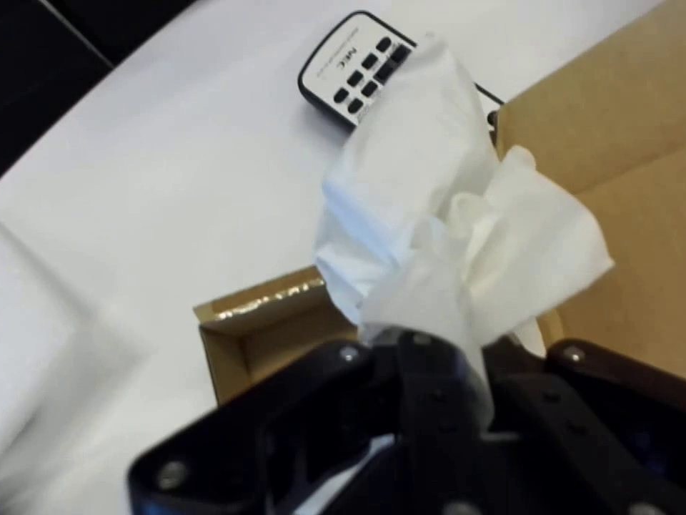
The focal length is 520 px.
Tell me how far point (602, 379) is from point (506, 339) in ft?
0.076

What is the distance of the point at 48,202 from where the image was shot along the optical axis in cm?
28.1

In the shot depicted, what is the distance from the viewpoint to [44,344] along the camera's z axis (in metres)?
0.230

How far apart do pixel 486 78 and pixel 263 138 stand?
0.113 m

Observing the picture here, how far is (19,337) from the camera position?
0.768ft

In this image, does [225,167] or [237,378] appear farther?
[225,167]

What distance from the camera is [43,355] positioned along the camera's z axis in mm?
228

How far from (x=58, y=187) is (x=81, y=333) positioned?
0.093 metres

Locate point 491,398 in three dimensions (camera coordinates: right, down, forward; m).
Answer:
(0.031, 0.029, 0.110)

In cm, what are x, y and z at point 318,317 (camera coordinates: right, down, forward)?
(-1.2, 2.8, 24.5)

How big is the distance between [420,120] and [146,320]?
0.175 m

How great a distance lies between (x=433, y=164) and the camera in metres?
0.148

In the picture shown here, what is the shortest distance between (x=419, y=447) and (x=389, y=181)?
8.2 centimetres

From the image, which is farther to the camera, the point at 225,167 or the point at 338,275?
the point at 225,167

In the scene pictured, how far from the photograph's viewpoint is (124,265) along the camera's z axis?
266 millimetres

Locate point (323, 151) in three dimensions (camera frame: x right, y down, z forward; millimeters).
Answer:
(-10, -53, 261)

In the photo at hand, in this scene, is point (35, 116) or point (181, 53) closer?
point (181, 53)

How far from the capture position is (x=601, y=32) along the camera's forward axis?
0.251 m

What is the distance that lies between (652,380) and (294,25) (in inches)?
9.43

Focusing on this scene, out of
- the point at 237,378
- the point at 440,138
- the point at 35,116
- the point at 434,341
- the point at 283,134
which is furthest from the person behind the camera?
the point at 35,116

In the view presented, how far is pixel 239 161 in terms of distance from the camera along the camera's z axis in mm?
267

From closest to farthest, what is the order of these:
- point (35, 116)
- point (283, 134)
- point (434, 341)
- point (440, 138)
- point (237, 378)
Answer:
point (434, 341) → point (440, 138) → point (237, 378) → point (283, 134) → point (35, 116)

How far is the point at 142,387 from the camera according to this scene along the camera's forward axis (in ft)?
0.830
